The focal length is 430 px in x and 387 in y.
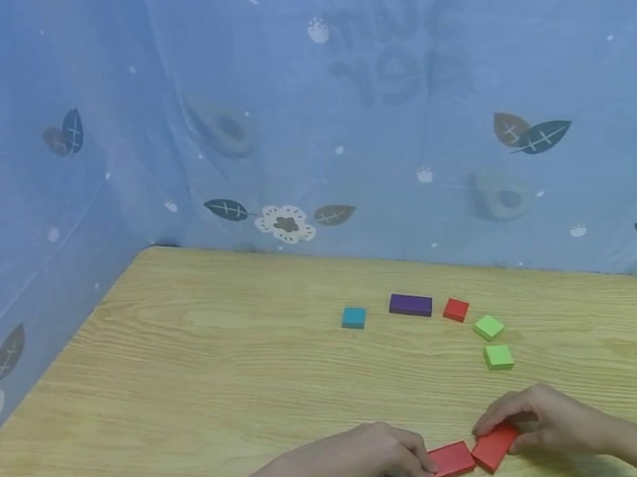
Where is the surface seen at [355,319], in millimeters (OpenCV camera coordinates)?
(53, 126, 606)

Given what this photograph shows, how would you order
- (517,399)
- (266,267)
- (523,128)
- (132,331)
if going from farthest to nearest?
(266,267) → (132,331) → (523,128) → (517,399)

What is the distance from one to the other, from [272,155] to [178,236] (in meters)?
0.286

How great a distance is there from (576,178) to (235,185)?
1.513ft

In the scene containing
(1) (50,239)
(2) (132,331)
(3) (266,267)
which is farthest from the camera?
(3) (266,267)

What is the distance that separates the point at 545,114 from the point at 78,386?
66.3cm

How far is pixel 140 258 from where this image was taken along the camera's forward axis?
75.9 centimetres

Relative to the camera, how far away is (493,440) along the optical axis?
0.444 meters

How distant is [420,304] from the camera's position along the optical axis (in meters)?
0.610

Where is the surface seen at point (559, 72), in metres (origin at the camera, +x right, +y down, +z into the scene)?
(0.254, -0.194, 0.433)

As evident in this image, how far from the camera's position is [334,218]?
2.139 ft

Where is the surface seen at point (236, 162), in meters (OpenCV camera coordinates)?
(-0.109, -0.115, 0.605)

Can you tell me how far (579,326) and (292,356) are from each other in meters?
0.396

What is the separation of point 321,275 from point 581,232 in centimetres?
39.0

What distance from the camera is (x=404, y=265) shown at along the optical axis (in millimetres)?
687

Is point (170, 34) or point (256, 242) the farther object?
point (256, 242)

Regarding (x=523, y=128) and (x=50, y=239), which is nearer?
(x=523, y=128)

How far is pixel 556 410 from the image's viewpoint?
39.6 cm

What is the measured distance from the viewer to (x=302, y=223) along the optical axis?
2.202 ft

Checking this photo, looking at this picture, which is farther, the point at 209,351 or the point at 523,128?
the point at 209,351

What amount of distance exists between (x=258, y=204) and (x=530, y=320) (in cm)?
43.4

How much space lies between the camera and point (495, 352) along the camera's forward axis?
533 millimetres

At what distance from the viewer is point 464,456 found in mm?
436
